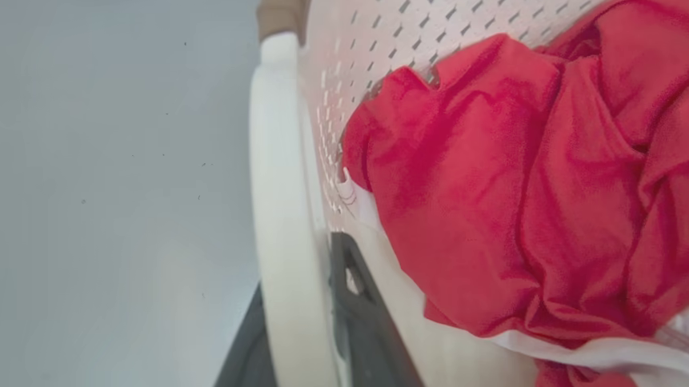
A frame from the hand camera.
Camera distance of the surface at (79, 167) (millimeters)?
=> The surface at (79, 167) sits about 228 millimeters away.
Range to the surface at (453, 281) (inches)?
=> Looks like 8.1 inches.
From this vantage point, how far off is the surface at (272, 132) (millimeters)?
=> 74 millimeters.
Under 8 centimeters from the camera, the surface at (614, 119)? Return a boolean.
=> false
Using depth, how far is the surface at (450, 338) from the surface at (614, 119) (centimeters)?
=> Around 13.7 centimeters.
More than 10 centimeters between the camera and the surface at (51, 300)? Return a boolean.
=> true
